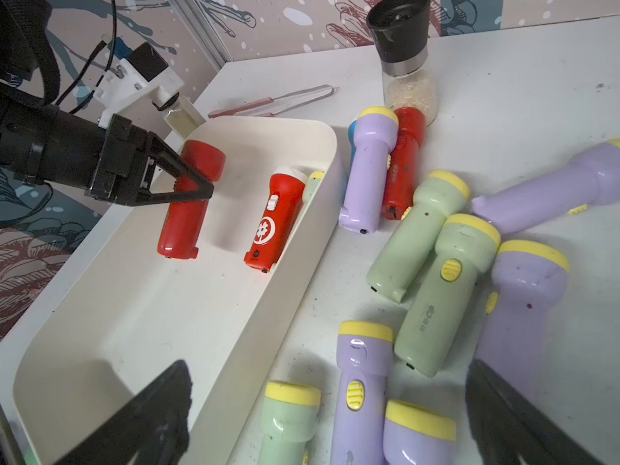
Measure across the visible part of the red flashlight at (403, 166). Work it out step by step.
True size: about 12.6 cm
Edges: (396, 219), (411, 107)
Size in the image = sqrt((411 - 396)^2 + (219 - 107)^2) = 113 px
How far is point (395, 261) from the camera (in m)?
0.243
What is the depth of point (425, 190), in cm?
25.8
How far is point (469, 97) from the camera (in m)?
0.351
